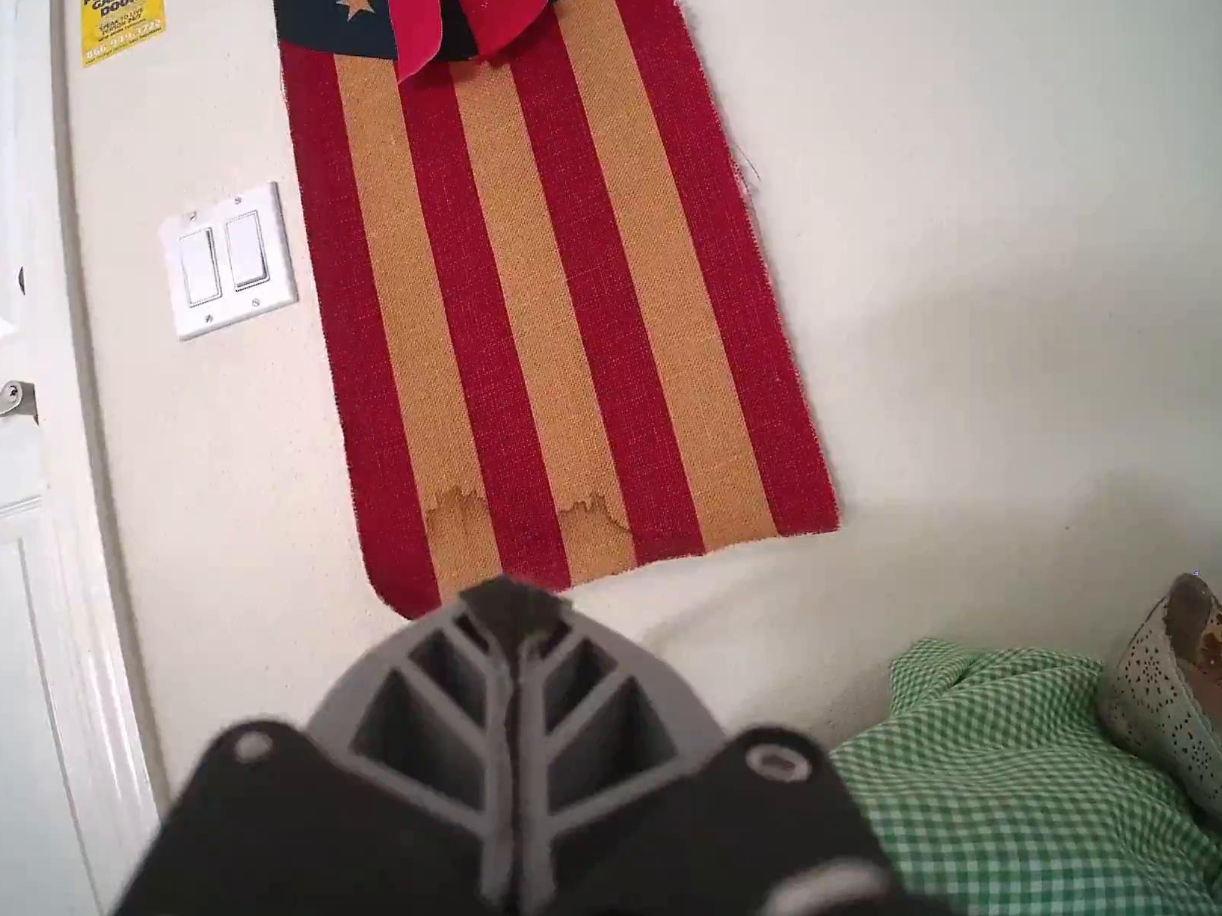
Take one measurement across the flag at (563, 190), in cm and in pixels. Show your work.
True size ≈ 34.1 cm
Opposite edges: (313, 266), (726, 142)
Apparent size = √((726 - 313)² + (266 - 142)²) = 431 px
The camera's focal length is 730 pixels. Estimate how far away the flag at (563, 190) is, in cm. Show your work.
Depth = focal length × true size / apparent size = 730 × 34.1 / 431 = 57.8 cm
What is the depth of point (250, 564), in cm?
59.1
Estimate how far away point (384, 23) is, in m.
0.623
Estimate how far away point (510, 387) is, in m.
0.560
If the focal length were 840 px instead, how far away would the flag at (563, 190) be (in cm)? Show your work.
Depth = focal length × true size / apparent size = 840 × 34.1 / 431 = 66.5 cm
